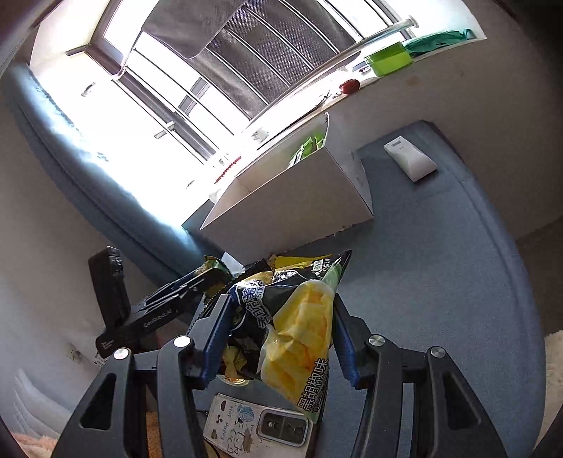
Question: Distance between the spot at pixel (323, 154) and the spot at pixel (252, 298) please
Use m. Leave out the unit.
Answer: 0.188

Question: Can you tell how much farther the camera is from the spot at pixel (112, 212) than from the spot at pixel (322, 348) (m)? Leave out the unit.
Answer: 0.550

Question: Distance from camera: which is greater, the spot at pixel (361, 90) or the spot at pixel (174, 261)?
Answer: spot at pixel (174, 261)

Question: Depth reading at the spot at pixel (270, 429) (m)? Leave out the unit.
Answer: 0.153

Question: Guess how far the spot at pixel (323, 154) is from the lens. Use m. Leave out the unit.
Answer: 0.224

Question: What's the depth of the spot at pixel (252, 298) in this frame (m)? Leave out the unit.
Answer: 0.100

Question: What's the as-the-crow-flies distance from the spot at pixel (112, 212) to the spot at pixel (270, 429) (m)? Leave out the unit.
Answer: 0.824

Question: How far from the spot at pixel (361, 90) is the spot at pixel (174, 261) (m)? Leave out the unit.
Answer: 0.808

